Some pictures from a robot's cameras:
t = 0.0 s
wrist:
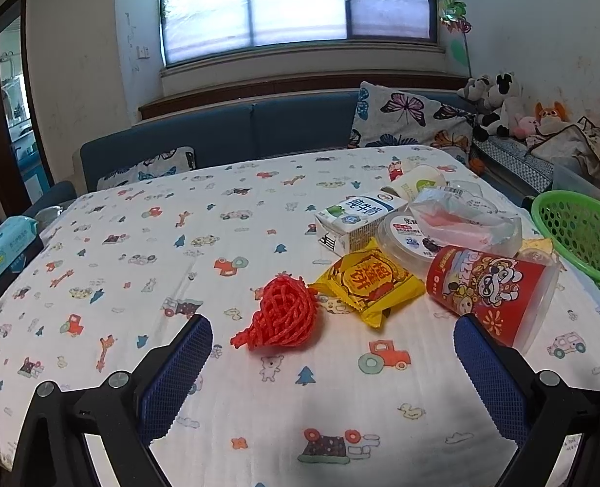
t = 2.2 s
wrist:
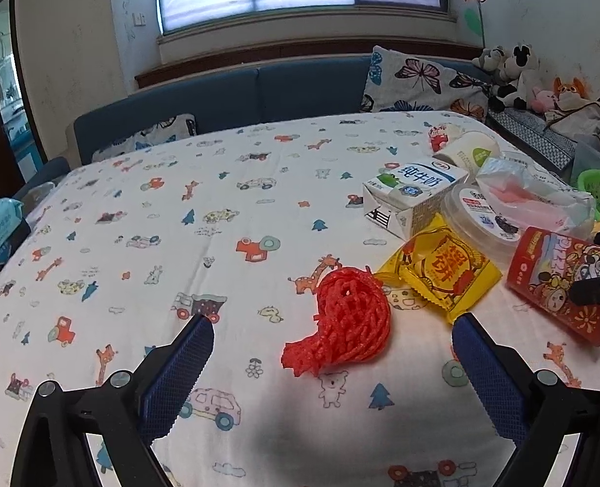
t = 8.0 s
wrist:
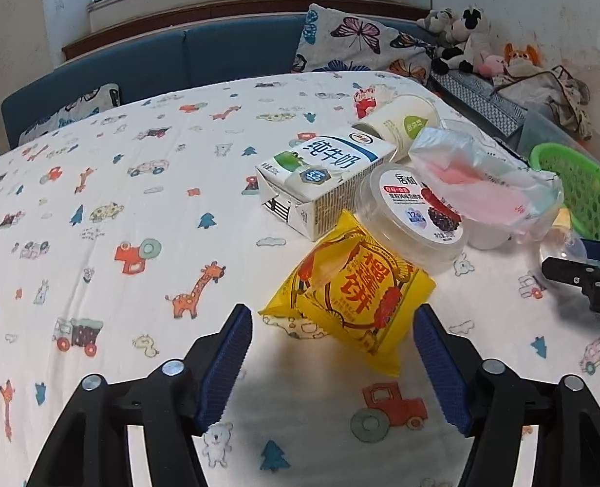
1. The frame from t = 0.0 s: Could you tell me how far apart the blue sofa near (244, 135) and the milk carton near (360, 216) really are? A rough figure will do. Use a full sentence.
Between the blue sofa near (244, 135) and the milk carton near (360, 216), the distance is 116 cm.
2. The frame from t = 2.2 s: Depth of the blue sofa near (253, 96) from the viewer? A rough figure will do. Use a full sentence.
From the lens, the blue sofa near (253, 96) is about 120 cm away.
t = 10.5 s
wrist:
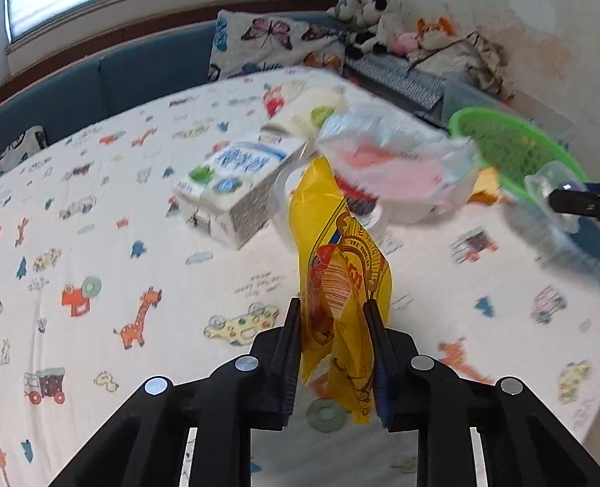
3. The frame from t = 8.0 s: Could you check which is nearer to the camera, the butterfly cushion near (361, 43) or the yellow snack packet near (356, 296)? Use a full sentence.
Checking the butterfly cushion near (361, 43) against the yellow snack packet near (356, 296), the one with less depth is the yellow snack packet.
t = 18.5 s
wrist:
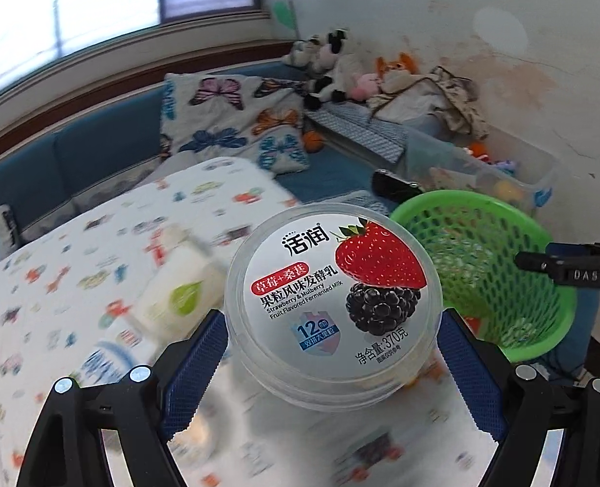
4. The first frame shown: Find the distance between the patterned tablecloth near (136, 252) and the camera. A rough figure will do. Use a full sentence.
Seen from the camera, the patterned tablecloth near (136, 252) lies at a depth of 42 cm.
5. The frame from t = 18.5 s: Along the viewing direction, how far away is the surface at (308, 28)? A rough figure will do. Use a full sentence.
From where the picture was taken, the surface at (308, 28) is about 131 cm away.
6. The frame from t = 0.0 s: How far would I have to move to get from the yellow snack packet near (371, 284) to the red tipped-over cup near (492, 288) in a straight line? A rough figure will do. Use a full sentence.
The yellow snack packet near (371, 284) and the red tipped-over cup near (492, 288) are 11 cm apart.
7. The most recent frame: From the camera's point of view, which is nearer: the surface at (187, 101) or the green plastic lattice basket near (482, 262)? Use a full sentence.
Out of the surface at (187, 101) and the green plastic lattice basket near (482, 262), closest to the camera is the green plastic lattice basket near (482, 262).
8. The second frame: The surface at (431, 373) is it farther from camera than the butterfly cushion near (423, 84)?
no
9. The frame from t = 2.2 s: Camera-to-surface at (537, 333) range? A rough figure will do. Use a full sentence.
From the lens, the surface at (537, 333) is about 18 cm away.
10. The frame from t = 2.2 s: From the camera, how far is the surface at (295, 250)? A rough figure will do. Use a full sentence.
In camera coordinates, the surface at (295, 250) has a depth of 28 cm.
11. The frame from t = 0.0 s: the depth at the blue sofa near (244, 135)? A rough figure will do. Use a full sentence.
Measured from the camera, the blue sofa near (244, 135) is 134 cm away.
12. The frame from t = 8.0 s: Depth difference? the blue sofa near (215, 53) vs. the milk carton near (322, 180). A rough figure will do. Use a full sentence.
How much farther the blue sofa near (215, 53) is than the milk carton near (322, 180) from the camera: 79 cm.
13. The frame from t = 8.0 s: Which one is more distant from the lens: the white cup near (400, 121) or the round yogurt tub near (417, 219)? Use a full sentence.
Out of the white cup near (400, 121) and the round yogurt tub near (417, 219), the one further from the camera is the white cup.
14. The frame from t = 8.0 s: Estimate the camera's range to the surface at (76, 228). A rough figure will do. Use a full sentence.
Looking through the camera, the surface at (76, 228) is about 24 cm away.
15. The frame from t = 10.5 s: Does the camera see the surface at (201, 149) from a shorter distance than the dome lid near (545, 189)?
no
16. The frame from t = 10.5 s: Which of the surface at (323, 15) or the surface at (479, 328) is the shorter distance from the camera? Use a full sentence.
Depth-wise, of the surface at (323, 15) and the surface at (479, 328), the nearer is the surface at (479, 328).
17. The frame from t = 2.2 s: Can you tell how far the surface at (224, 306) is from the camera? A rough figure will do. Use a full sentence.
The image puts the surface at (224, 306) at a depth of 24 cm.
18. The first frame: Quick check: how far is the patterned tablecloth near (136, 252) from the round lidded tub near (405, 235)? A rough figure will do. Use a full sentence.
The segment joining the patterned tablecloth near (136, 252) and the round lidded tub near (405, 235) has a length of 39 cm.
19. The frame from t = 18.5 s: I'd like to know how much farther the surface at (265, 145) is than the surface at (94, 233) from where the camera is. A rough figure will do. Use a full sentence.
The surface at (265, 145) is farther from the camera than the surface at (94, 233) by 68 cm.
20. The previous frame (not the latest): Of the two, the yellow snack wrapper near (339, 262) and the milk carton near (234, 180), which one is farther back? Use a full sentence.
Between the yellow snack wrapper near (339, 262) and the milk carton near (234, 180), the more distant from the lens is the milk carton.
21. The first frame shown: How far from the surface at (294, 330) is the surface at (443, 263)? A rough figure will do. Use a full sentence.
The segment joining the surface at (443, 263) and the surface at (294, 330) has a length of 14 cm.
